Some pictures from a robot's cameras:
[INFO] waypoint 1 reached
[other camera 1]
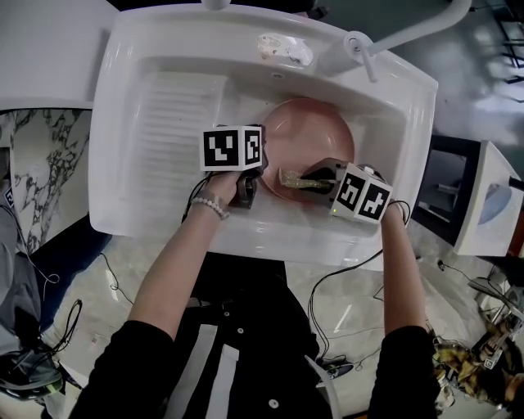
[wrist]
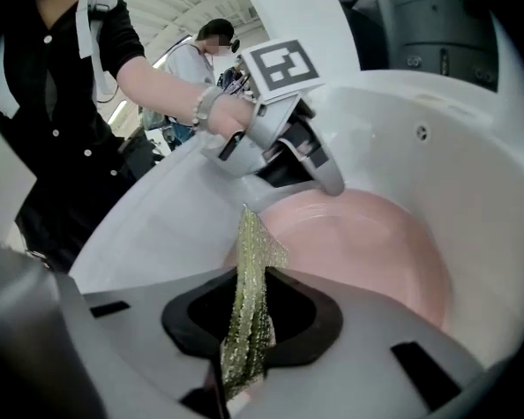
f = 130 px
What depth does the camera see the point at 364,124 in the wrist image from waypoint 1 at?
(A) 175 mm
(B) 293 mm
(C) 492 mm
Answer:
A
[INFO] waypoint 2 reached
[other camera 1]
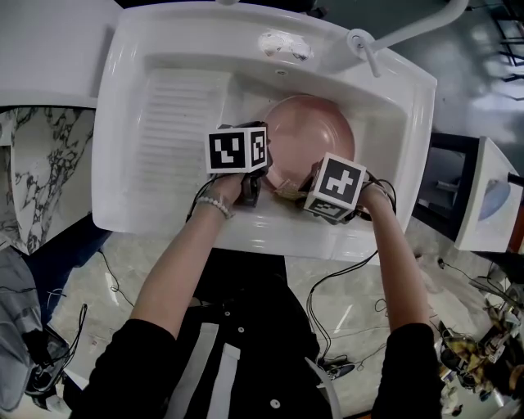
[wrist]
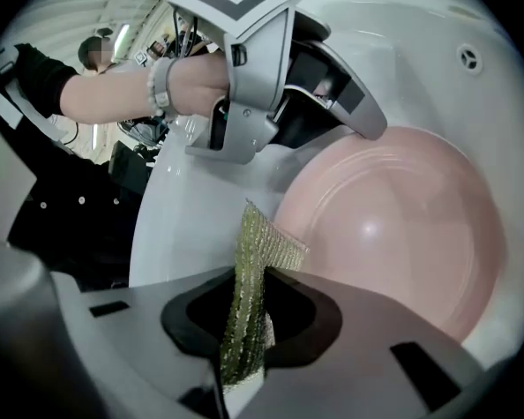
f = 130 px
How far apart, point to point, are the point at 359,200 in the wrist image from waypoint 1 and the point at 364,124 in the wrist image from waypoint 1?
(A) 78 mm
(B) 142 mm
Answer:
B
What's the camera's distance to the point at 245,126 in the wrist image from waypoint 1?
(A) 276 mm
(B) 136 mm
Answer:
B
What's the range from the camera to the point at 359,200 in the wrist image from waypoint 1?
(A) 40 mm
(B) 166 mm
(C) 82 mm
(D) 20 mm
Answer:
B
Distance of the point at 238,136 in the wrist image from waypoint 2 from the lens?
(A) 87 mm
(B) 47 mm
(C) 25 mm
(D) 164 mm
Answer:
A
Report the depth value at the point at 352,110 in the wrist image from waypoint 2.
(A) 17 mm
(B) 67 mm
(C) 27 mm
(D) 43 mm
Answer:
B
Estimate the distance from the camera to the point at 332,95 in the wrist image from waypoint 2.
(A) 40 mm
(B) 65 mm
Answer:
B
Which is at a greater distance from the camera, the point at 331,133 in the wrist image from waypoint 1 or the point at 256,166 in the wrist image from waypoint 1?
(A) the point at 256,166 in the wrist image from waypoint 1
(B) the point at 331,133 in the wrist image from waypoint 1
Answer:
B
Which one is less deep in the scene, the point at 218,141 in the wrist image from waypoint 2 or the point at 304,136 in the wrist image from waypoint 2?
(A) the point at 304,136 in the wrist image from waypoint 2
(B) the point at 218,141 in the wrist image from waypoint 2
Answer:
B
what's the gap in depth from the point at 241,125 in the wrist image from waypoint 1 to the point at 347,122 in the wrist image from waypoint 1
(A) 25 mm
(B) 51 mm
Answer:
B
